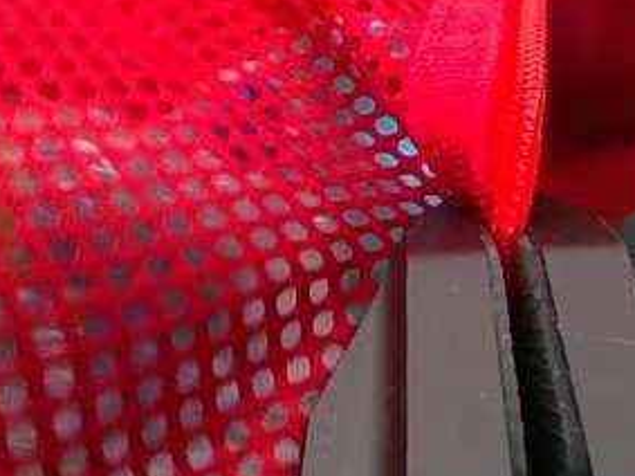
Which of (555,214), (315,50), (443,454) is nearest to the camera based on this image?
(443,454)

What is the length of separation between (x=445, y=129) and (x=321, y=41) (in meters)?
0.03

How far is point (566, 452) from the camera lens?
0.203ft

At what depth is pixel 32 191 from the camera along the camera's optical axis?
0.327 feet

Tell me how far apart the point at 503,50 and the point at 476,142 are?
0.01 m

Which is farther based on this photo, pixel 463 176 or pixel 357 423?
pixel 463 176

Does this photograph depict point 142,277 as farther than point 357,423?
Yes

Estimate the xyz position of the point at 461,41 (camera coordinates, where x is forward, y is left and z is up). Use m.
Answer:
(0.097, -0.016, 0.022)

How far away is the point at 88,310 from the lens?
97 mm

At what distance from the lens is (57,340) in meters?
0.10

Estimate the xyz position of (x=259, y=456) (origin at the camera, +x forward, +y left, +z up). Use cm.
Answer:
(9.8, 0.6, -2.3)

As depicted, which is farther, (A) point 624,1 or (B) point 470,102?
(A) point 624,1

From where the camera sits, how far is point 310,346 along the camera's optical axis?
0.10m

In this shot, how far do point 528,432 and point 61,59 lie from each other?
2.91 inches

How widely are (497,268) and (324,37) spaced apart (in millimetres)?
52

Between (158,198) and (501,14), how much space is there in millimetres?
45

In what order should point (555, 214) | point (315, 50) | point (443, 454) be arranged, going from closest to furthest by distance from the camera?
point (443, 454) → point (555, 214) → point (315, 50)

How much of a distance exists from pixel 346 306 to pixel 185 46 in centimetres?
4.1

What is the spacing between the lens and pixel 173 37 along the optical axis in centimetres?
11.7

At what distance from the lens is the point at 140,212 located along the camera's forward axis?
0.10m

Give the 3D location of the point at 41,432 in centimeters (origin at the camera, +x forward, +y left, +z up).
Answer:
(9.4, 2.7, -1.9)

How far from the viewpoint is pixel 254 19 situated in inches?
4.66

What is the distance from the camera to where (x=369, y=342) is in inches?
2.76
